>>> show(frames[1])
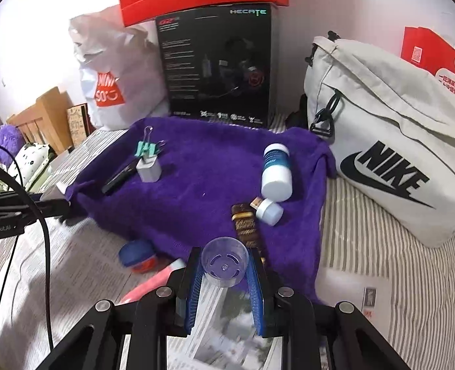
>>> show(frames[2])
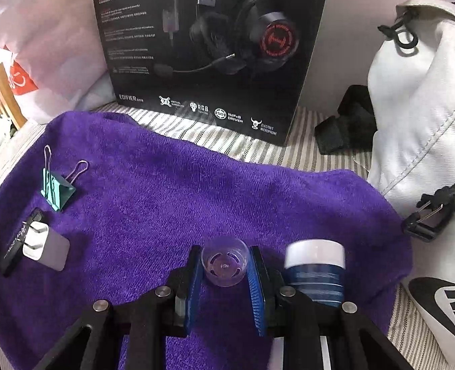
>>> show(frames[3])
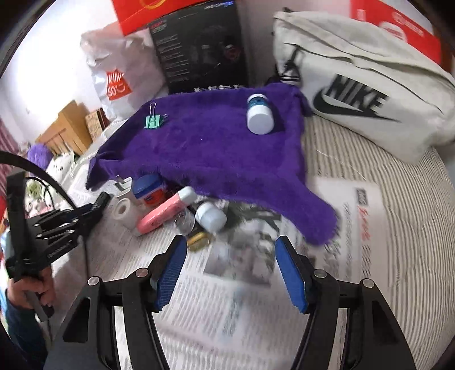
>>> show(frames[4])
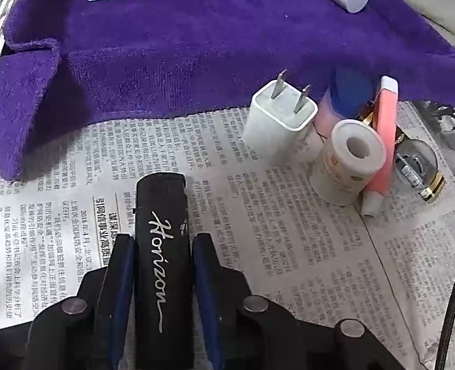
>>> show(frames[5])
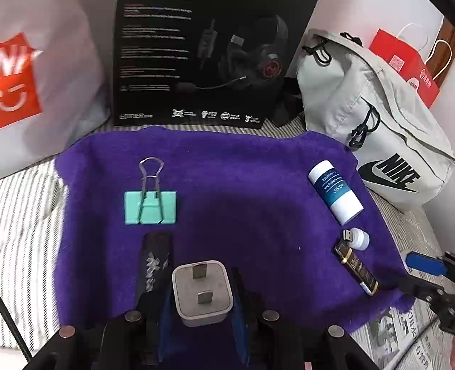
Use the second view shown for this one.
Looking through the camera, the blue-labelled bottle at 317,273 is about 8.8 cm away.
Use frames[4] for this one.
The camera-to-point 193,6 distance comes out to 22.0 cm.
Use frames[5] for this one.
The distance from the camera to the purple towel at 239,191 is 22.3 cm.
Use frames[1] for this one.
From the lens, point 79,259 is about 19.4 cm away.
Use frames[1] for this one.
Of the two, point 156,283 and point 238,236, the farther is point 238,236.
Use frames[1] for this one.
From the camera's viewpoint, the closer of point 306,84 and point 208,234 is point 208,234.
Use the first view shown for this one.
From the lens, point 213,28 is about 26.0 cm away.
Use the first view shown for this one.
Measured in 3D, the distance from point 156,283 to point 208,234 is 7.7 cm.
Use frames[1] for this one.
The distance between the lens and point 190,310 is 6.9 cm.
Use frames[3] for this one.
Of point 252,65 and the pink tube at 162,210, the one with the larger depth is point 252,65.
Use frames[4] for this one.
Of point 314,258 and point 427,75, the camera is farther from point 427,75.
